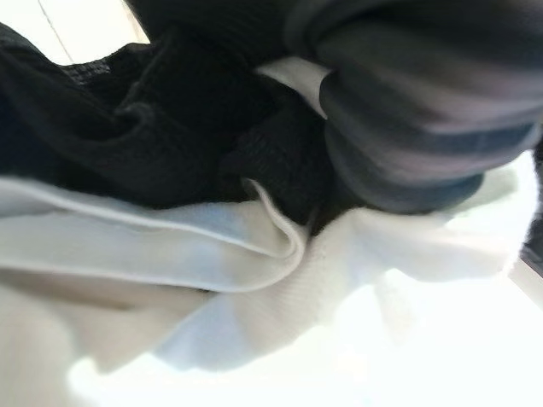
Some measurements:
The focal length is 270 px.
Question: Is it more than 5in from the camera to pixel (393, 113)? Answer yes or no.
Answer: No

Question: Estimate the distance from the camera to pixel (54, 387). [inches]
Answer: From where the picture was taken, pixel (54, 387) is about 3.3in away.

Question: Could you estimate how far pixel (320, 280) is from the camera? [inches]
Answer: From the lens, pixel (320, 280) is about 2.8in away.

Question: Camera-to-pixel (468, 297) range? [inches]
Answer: In camera coordinates, pixel (468, 297) has a depth of 3.1in.

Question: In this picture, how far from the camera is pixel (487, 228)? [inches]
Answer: The range from the camera to pixel (487, 228) is 2.5in.

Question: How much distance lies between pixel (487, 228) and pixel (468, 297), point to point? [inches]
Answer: Measured point to point, pixel (487, 228) and pixel (468, 297) are 1.1in apart.

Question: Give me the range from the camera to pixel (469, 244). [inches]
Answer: Looking through the camera, pixel (469, 244) is about 2.6in away.

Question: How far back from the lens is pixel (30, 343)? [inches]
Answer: The distance from the camera to pixel (30, 343) comes out to 3.3in.

